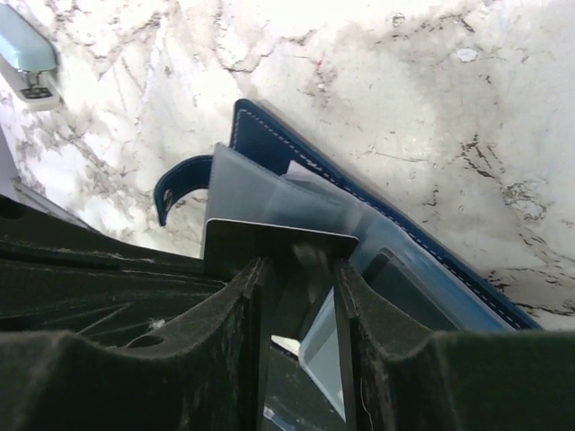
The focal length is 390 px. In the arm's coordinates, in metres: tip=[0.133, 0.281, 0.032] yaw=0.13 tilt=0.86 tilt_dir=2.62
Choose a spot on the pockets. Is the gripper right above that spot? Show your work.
Pockets: at (275, 193)
Where the gripper would land: (302, 267)
Gap right in the image ~ -0.016 m
Gap up in the image ~ 0.025 m
Image right, in the arm's axes = (cos(yaw), sin(yaw)) = (cos(0.13), sin(0.13)) = (0.992, 0.130)
Image up, in the arm's axes = (-sin(yaw), cos(yaw)) = (-0.130, 0.992)
Move = gap right * image right + gap up * image up = -0.016 * (0.992, 0.130) + 0.025 * (-0.130, 0.992) = (-0.019, 0.023) m
Target = tip + move = (0.133, 0.281) + (-0.019, 0.023) = (0.114, 0.304) m
Length of the move = sqrt((-0.019)**2 + 0.023**2) = 0.030 m
Lined up (within 0.02 m)? 0.030 >= 0.02, so no
